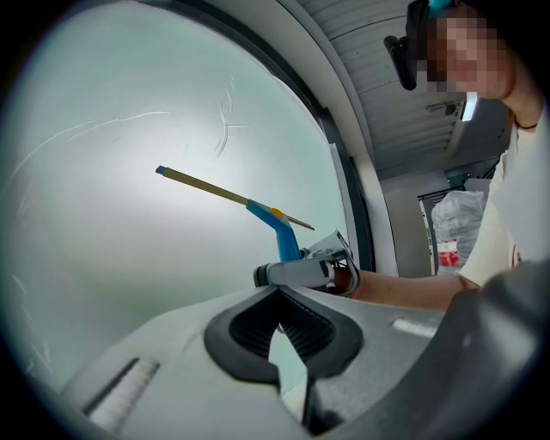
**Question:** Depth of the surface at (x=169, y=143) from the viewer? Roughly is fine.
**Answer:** about 13 centimeters

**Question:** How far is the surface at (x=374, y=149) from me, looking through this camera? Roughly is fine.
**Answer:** about 172 centimeters

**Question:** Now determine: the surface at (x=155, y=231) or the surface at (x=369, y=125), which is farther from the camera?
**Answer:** the surface at (x=369, y=125)

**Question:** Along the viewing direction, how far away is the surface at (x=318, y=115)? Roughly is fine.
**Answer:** about 105 centimeters

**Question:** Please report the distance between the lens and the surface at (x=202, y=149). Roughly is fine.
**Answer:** about 16 centimeters

